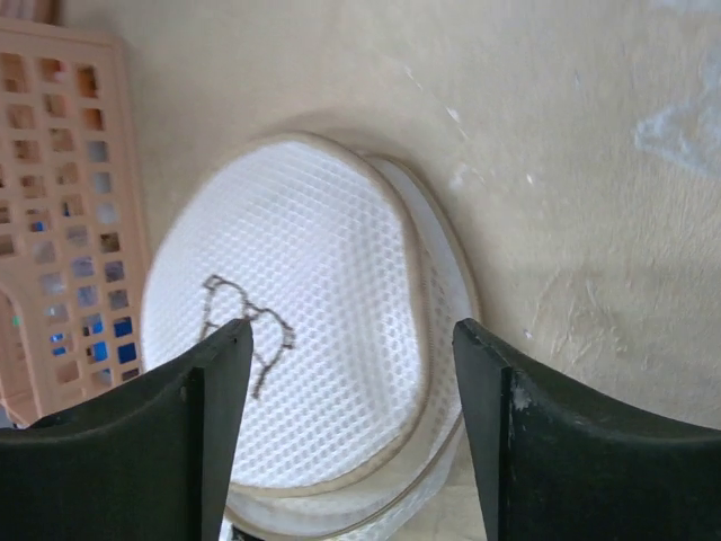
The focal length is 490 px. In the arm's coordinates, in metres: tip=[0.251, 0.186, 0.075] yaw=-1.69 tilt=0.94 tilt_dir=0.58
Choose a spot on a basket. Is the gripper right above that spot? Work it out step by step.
Basket: pixel (5, 200)
Where the gripper would land: (424, 301)
Gap right in the picture ≈ -0.251 m
Gap up in the picture ≈ 0.030 m
Picture right, in the arm's axes = (cos(yaw), sin(yaw)) = (cos(-1.69), sin(-1.69)) = (-0.119, -0.993)
Picture up, in the arm's axes = (-sin(yaw), cos(yaw)) = (0.993, -0.119)
Move = gap right × picture right + gap up × picture up = -0.251 × (-0.119, -0.993) + 0.030 × (0.993, -0.119) = (0.060, 0.246) m
Goal = tip + move = (0.251, 0.186) + (0.060, 0.246) = (0.311, 0.432) m
Distance to move = √(0.060² + 0.246²) = 0.253 m
Lined up (within 0.02 m)? 0.253 ≥ 0.02, so no
